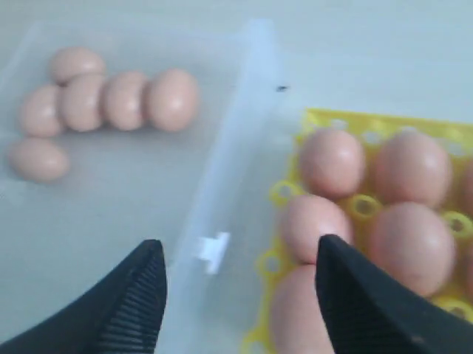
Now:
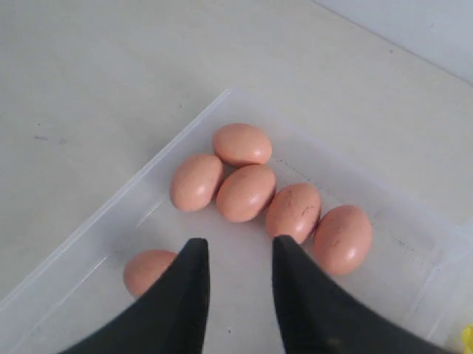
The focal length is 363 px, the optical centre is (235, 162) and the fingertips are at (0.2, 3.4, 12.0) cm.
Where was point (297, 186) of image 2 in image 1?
[123, 73]
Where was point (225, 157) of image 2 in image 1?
[62, 81]
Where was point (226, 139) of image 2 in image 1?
[58, 68]
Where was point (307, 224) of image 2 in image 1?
[136, 99]
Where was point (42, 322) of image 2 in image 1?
out of view
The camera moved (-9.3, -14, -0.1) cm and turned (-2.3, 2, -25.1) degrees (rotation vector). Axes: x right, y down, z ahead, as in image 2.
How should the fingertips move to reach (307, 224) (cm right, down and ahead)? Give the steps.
Same point in image 1: (136, 99)
Lens distortion: small
With the camera's turn undone = (136, 99) rotated by (2.3, -2, 25.1) degrees = (162, 44)
Disparity in y = 44 - 224 = -180 px
Pixels from centre = 44 - 162 = -118 px
Depth = (focal length × move down - pixels from centre × move ahead) / disparity = (363 × (-14) - (-118) × (-0.1)) / (-180) = (-5082 - 11.8) / (-180) = -5093.8 / (-180) = 28.3 cm
Right of the camera = (x - centre x) × depth / focal length = (307 - 235) × 28.3 / 363 = 5.6 cm
Down from the camera = (y - centre y) × depth / focal length = (224 - 162) × 28.3 / 363 = 4.8 cm
Offset = (right, down, depth) - fingertips = (5.6, 4.8, 28.3) - (0.2, 3.4, 12.0) = (5.4, 1.4, 16.3) cm
Between the fingers? no
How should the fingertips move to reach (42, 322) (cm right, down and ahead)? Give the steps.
Same point in image 1: out of view, so can't triangulate
Depth ≈ 30.7 cm
Right of the camera ≈ -16.1 cm
Down from the camera ≈ 13.4 cm
Offset = (right, down, depth) - fingertips = (-16.1, 13.4, 30.7) - (0.2, 3.4, 12.0) = (-16.3, 10.0, 18.7) cm
Between the fingers? no
